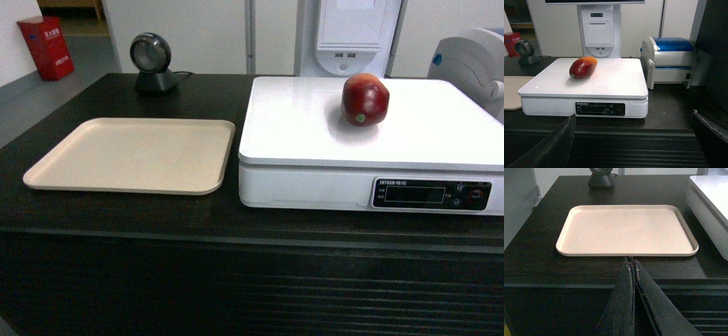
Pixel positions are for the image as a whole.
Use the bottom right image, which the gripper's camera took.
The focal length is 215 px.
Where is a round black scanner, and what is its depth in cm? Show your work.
Pixel: (602, 168)
Endpoints: (589, 169), (612, 169)
Apparent span = 612 - 589 = 23 px
Actual span ≈ 8.0 cm
Depth = focal length · actual span / apparent span = 215 · 8.0 / 23 = 74.8 cm
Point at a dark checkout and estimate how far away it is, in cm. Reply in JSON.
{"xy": [543, 244], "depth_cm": 48.4}
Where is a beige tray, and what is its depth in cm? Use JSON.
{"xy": [628, 230], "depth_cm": 52.8}
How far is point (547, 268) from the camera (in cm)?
41.5
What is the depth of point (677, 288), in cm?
38.7
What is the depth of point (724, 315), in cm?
41.9
